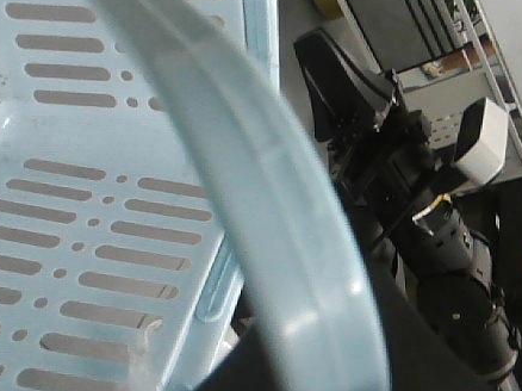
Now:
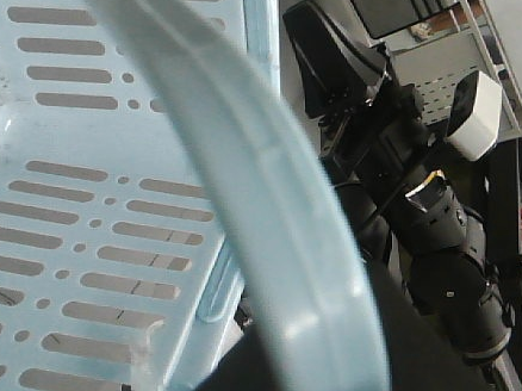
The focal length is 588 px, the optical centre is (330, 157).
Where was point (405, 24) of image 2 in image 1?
[418, 62]
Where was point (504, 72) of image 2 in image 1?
[516, 110]
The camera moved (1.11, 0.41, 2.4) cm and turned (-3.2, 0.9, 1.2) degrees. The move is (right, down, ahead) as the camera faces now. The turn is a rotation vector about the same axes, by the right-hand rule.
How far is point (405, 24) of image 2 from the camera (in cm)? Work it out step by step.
Match in image 1: (418, 62)
Lens distortion: small
Corrected for the turn = (418, 62) rotated by (3.2, -0.9, -1.2) degrees = (407, 26)
Disparity in x = 407 - 405 = 2 px, too small to triangulate
Depth ≈ 196.6 cm
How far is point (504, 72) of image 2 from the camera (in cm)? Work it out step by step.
Match in image 1: (516, 110)
Lens distortion: small
Corrected for the turn = (516, 110) rotated by (3.2, -0.9, -1.2) degrees = (506, 73)
Disparity in x = 506 - 504 = 2 px, too small to triangulate
Depth ≈ 200.0 cm
